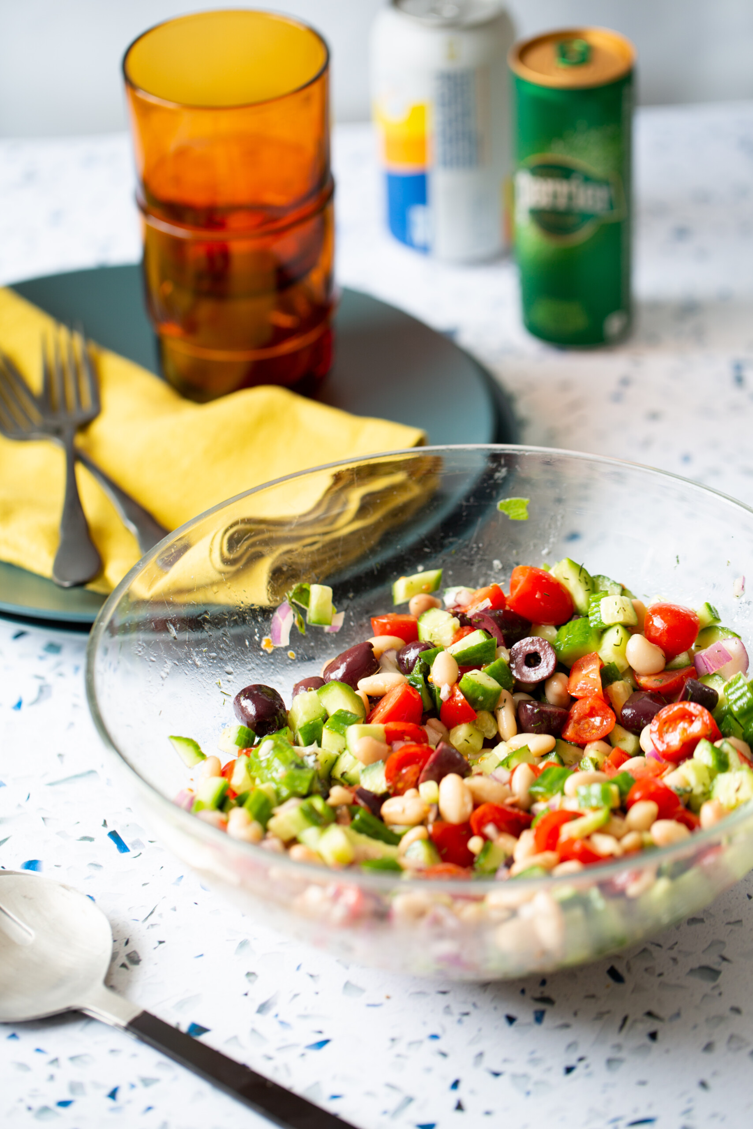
Check whether the width of the soda can near <572, 184> is under 3.4 centimeters. (Y/N) N.
How long is the gold can lid near <572, 57>, as best you can tell? ~5.3 centimeters.
How long is the soda can near <572, 184>, measured along its longest visible side? ~13.5 centimeters.
How far would I have to move to get from the soda can near <572, 184> to the fork handle near <73, 531> in a straight line? ~26.1 centimeters.
